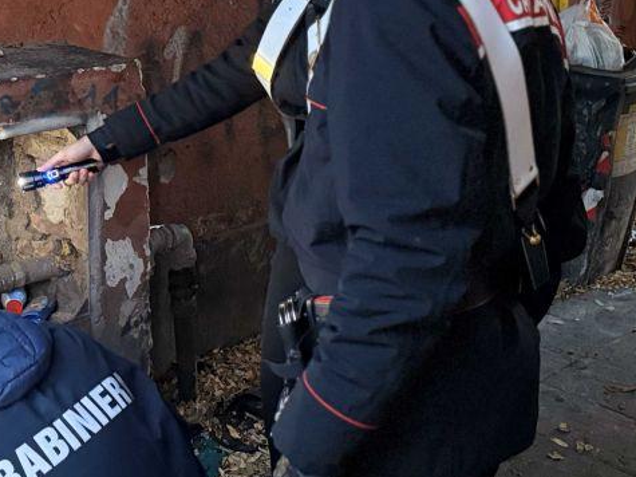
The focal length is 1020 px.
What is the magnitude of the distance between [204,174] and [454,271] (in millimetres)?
2501

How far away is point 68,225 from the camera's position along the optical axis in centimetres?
330

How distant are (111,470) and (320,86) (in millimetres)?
914

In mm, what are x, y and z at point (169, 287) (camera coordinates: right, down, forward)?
(-564, 186, 3841)

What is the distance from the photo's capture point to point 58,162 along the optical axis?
297 cm

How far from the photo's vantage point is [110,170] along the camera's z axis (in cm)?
316

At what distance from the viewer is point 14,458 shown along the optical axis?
79.1 inches

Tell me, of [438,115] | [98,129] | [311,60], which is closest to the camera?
[438,115]

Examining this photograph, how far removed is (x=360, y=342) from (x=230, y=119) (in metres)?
2.54

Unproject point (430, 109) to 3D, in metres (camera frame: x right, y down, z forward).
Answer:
(0.18, -0.20, 1.63)

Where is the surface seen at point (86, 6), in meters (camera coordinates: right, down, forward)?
(-0.79, -0.79, 3.39)

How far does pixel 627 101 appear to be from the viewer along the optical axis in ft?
16.6

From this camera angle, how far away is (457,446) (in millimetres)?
1977

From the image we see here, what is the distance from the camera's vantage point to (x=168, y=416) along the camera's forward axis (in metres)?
2.36

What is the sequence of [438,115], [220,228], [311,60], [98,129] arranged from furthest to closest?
[220,228] → [98,129] → [311,60] → [438,115]

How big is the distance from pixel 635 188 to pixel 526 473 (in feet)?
7.01

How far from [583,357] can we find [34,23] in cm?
280

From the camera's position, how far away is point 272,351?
8.84 feet

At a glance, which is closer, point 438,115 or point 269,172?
point 438,115

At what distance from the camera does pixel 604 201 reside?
5234 millimetres

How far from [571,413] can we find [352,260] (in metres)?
2.73

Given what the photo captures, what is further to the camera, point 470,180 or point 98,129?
point 98,129

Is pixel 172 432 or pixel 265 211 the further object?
pixel 265 211
